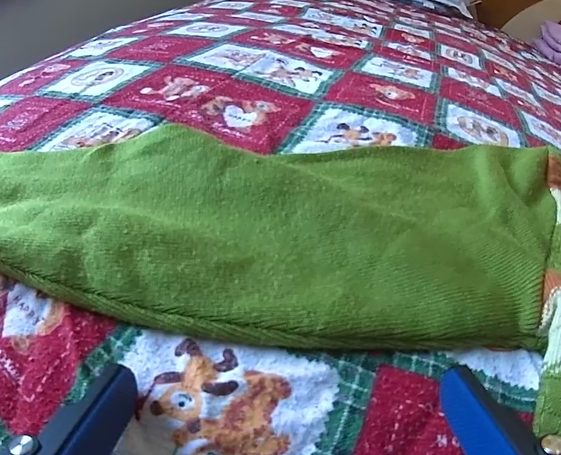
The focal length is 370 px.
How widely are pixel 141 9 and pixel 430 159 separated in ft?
5.226

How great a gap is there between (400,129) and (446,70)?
0.801 feet

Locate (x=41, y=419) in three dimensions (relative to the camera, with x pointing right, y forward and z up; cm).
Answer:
(-7.9, 8.8, -6.1)

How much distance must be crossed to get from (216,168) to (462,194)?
14.1 cm

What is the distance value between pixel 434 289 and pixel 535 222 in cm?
11.1

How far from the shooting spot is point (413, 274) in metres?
0.139

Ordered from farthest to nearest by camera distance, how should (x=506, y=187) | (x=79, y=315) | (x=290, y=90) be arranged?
(x=290, y=90), (x=506, y=187), (x=79, y=315)

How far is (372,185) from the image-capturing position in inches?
7.62

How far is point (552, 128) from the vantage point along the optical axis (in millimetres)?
336

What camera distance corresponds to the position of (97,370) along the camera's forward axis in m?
0.104

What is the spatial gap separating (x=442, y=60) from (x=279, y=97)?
0.372 meters

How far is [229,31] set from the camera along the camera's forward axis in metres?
0.425

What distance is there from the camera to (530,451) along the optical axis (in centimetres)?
5.6

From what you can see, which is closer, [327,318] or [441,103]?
[327,318]

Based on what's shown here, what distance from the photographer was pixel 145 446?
0.090 meters

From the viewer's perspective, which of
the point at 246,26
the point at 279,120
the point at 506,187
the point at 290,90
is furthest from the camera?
the point at 246,26

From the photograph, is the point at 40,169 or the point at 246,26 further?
the point at 246,26

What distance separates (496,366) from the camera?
12.2 cm

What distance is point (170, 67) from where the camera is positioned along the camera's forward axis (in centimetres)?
31.0

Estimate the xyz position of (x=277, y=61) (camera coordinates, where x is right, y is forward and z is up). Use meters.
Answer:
(-0.004, 0.341, 0.168)

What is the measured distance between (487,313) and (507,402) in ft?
0.124

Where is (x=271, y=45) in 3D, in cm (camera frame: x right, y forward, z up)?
(-1.1, 38.6, 21.3)

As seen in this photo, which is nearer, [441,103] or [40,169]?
[40,169]
